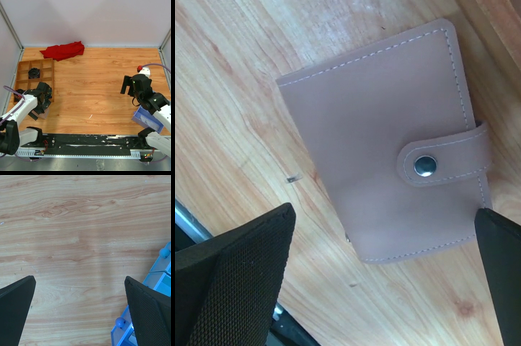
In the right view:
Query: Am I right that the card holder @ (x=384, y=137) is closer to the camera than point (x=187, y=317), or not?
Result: No.
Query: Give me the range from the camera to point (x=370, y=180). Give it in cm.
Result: Approximately 14.1 centimeters.
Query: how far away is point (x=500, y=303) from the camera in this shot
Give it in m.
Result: About 0.110 meters.
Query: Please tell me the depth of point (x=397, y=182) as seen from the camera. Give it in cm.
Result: Close to 13.8 centimeters.
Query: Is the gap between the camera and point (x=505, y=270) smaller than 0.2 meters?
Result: Yes.
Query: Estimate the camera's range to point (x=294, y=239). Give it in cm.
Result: Looks like 19.7 centimeters.
